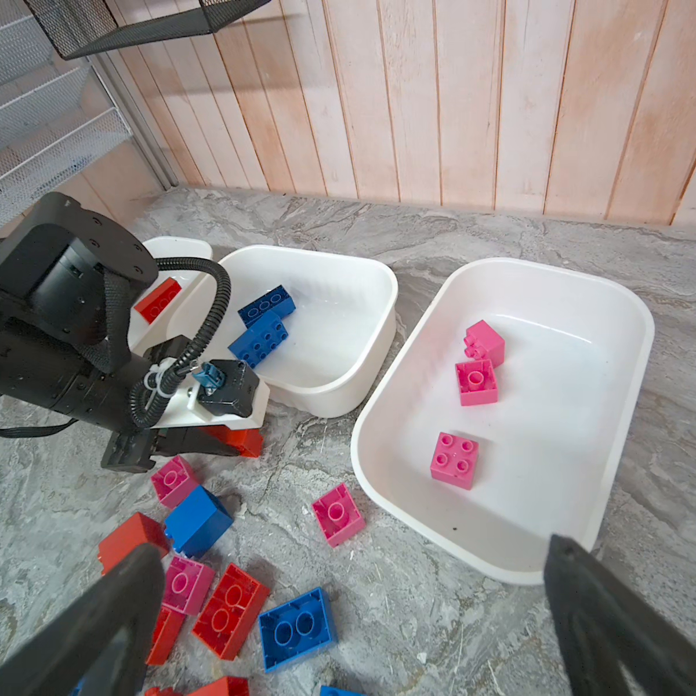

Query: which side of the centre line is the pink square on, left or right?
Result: left
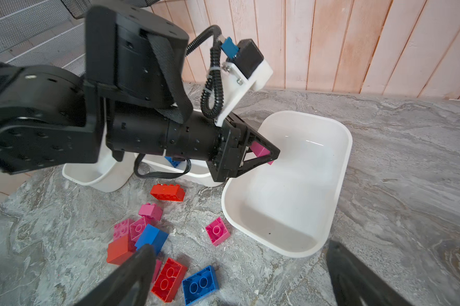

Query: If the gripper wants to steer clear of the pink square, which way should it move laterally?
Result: right
